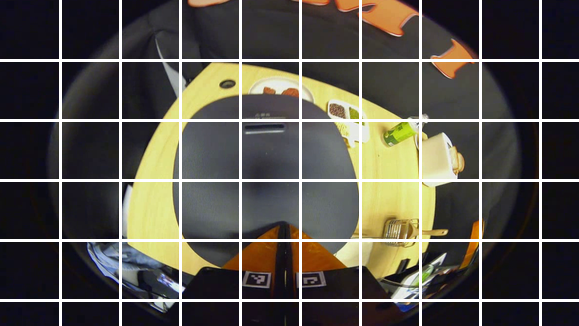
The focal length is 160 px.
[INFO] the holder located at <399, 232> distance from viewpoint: 32 cm
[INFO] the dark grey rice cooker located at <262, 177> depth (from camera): 17 cm
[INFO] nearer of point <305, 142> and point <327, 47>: point <305, 142>
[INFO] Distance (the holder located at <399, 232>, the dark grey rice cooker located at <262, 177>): 42 cm
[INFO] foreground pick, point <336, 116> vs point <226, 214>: point <226, 214>
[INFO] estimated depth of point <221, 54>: 48 cm
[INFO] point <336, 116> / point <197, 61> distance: 81 cm
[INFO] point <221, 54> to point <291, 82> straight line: 37 cm
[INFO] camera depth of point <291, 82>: 48 cm
